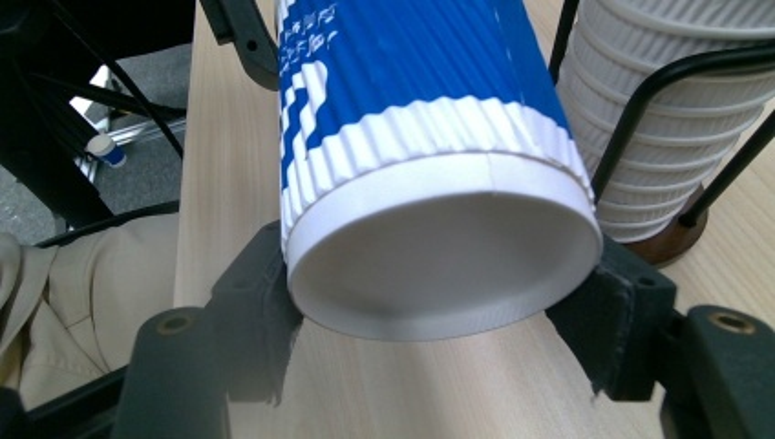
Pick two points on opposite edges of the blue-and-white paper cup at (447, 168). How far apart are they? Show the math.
Real span ~ 5.1 cm
Endpoints: (282, 171), (582, 166)
Span in the image = sqrt((582 - 282)**2 + (171 - 166)**2) = 300 px
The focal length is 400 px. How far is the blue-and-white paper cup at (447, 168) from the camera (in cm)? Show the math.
Depth = focal length * real span / span in the image = 400 * 5.1 / 300 = 6.8 cm
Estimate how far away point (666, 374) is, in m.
0.070
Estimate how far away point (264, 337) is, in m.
0.069
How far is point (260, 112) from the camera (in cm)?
33.9
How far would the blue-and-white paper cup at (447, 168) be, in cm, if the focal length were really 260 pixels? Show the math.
Depth = focal length * real span / span in the image = 260 * 5.1 / 300 = 4.4 cm
